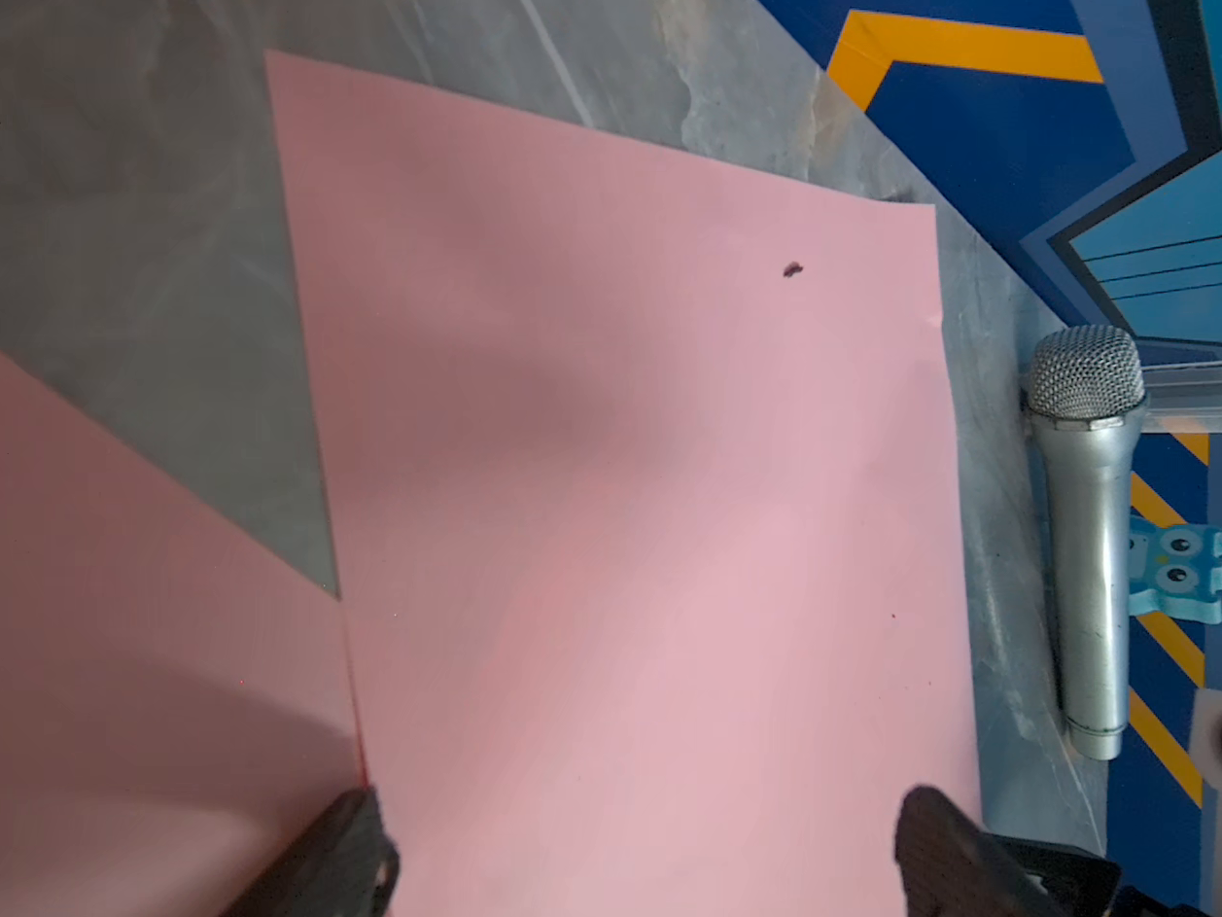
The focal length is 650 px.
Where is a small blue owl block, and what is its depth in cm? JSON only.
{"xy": [1174, 568], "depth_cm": 35.3}
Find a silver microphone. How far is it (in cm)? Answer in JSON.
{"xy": [1084, 370], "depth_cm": 29.0}
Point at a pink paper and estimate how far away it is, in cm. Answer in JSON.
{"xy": [47, 714], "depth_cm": 7.3}
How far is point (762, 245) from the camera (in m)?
0.167
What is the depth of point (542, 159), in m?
0.119
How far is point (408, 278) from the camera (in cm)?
10.1
